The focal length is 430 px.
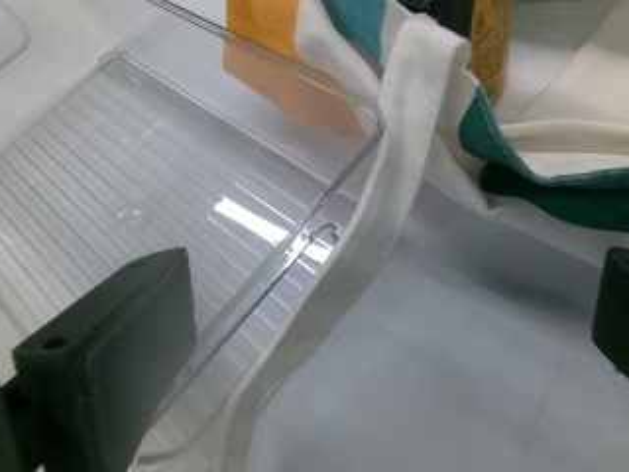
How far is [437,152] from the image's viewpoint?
0.147 m

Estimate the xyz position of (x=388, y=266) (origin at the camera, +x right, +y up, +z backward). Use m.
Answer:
(0.033, -0.014, -0.190)

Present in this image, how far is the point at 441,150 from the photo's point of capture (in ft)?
0.481

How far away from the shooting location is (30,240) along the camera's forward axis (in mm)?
255

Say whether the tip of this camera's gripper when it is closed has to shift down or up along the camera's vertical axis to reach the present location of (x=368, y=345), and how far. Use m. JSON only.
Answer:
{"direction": "down", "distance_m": 0.039}

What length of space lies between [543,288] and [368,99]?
10.3 cm

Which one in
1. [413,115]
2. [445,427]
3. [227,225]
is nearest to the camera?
[413,115]

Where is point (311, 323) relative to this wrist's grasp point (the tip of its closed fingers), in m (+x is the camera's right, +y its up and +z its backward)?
(-0.020, -0.020, -0.020)

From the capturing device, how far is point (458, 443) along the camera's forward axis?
15.3 cm

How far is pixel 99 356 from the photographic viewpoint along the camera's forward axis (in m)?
0.066

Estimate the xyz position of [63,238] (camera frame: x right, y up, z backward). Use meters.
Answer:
(-0.137, -0.002, -0.248)

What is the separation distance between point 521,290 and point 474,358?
3.5 cm

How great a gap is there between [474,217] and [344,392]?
9.5cm

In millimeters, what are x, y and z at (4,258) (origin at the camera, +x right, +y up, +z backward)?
(-172, -13, -254)

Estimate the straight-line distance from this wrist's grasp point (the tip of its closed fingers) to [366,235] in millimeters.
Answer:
17

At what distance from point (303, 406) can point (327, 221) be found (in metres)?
0.083

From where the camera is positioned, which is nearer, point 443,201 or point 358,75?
point 358,75

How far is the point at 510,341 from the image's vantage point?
0.162 meters

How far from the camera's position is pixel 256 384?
130 mm

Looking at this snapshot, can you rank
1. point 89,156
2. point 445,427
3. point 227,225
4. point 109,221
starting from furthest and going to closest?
point 89,156 → point 109,221 → point 227,225 → point 445,427

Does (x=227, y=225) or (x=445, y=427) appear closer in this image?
(x=445, y=427)

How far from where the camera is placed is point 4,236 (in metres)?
0.261

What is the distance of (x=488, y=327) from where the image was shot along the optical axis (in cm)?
16.7

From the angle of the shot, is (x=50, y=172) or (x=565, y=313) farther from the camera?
(x=50, y=172)

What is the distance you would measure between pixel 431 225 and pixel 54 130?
25.0 centimetres

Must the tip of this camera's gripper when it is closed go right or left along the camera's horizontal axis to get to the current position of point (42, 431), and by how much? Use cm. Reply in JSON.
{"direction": "left", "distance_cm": 5.7}

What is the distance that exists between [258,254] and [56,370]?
14.8 cm
